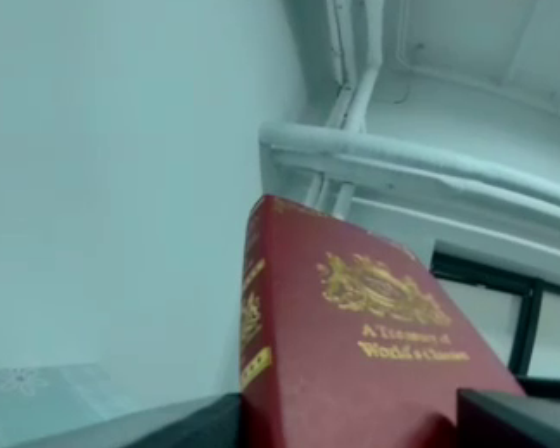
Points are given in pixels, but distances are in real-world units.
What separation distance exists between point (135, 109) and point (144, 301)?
0.712 m

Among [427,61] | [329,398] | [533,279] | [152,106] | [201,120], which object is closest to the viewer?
[329,398]

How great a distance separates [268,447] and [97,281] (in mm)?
991

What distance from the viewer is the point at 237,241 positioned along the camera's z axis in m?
1.576

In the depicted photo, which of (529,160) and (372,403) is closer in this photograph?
(372,403)

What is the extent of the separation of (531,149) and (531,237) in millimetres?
640

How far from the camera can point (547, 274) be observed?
1206 millimetres

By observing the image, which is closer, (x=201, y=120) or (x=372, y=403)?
(x=372, y=403)

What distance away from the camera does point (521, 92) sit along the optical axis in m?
1.444

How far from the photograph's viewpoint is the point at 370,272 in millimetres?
130

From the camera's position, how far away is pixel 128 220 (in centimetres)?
91.3

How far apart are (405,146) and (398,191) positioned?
1.055 ft

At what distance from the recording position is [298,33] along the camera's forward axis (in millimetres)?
1549

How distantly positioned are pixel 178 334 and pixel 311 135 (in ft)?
4.051

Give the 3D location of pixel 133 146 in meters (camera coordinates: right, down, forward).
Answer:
(-0.502, -0.273, 0.874)

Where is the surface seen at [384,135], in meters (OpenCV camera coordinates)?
(0.664, -0.604, 1.611)

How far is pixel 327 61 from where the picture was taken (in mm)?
2025

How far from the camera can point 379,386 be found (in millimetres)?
79

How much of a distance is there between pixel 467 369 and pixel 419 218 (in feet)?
5.606

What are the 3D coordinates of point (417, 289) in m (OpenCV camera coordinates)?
(0.077, 0.036, 0.129)

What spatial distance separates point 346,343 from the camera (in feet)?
0.303

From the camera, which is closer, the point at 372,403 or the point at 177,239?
the point at 372,403

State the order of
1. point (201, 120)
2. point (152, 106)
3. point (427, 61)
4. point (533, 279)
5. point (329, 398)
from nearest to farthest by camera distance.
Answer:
point (329, 398), point (152, 106), point (201, 120), point (533, 279), point (427, 61)
